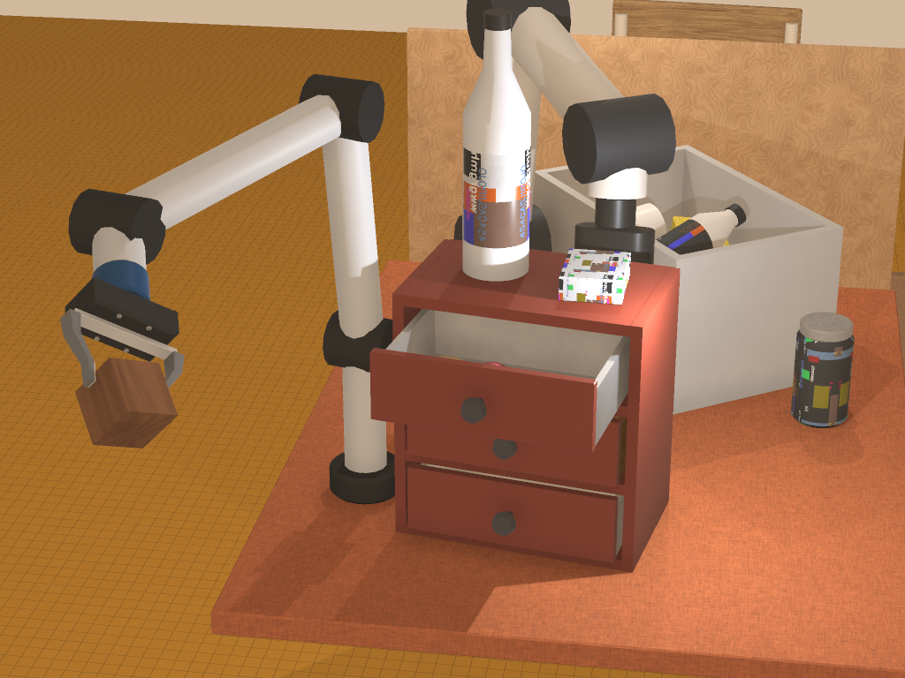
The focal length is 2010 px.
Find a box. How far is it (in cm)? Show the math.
Position in the image: (594, 276)
Endpoints: (561, 274), (628, 278)
Span in the image = √((628 − 561)² + (278 − 274)²) = 67 px
Real span ≈ 7.5 cm
Depth = focal length × real span ÷ span in the image = 2010 × 7.5 ÷ 67 = 225.0 cm
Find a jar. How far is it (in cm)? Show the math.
Position in the image: (822, 370)
Endpoints: (817, 427), (827, 312)
Span in the image = √((827 − 817)² + (427 − 312)²) = 115 px
Real span ≈ 15.0 cm
Depth = focal length × real span ÷ span in the image = 2010 × 15.0 ÷ 115 = 262.2 cm
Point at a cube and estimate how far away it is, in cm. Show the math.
Position in the image: (126, 403)
Endpoints: (84, 417), (167, 388)
Span in the image = √((167 − 84)² + (417 − 388)²) = 88 px
Real span ≈ 8.2 cm
Depth = focal length × real span ÷ span in the image = 2010 × 8.2 ÷ 88 = 187.3 cm
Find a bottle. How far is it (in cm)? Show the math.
Position in the image: (496, 163)
Endpoints: (496, 9), (496, 281)
Span in the image = 281 − 9 = 272 px
Real span ≈ 30.7 cm
Depth = focal length × real span ÷ span in the image = 2010 × 30.7 ÷ 272 = 226.9 cm
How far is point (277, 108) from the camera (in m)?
6.565
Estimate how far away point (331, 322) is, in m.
2.362
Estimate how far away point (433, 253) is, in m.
2.343
